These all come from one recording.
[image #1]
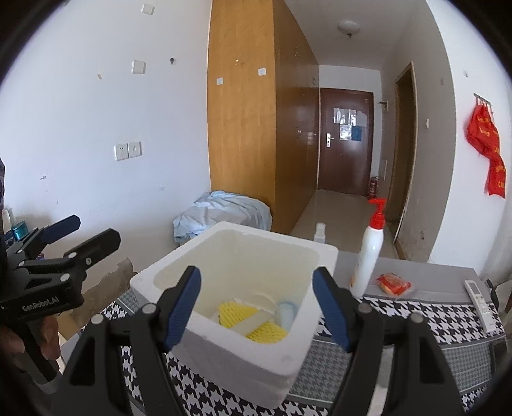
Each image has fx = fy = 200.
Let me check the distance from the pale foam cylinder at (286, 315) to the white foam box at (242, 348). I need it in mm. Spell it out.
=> One hundred sixty-seven millimetres
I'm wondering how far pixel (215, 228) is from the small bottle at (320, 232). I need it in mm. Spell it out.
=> Two hundred three millimetres
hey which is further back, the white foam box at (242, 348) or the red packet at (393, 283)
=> The red packet
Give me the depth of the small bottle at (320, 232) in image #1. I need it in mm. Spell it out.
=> Three hundred sixty-seven millimetres
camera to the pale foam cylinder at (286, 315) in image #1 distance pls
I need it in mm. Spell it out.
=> Two hundred sixty-one millimetres
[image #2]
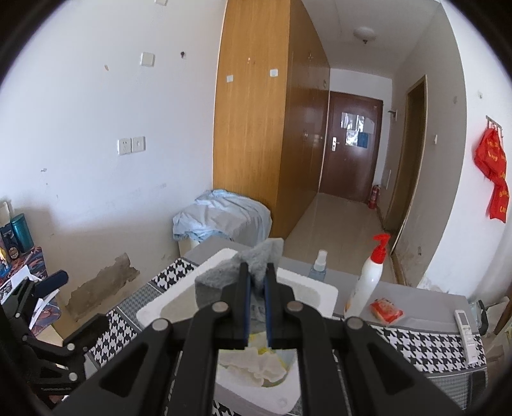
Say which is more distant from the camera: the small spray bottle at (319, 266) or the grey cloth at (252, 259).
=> The small spray bottle
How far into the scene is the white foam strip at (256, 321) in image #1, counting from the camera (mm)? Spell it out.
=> Two hundred thirty-five millimetres
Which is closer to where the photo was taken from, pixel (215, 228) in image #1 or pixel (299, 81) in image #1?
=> Pixel (215, 228) in image #1
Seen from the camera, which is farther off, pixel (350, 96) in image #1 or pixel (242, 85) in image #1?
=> Pixel (350, 96) in image #1
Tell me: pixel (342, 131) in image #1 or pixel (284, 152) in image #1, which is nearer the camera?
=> Pixel (284, 152) in image #1
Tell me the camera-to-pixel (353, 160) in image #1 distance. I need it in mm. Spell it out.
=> Three thousand two hundred sixty millimetres
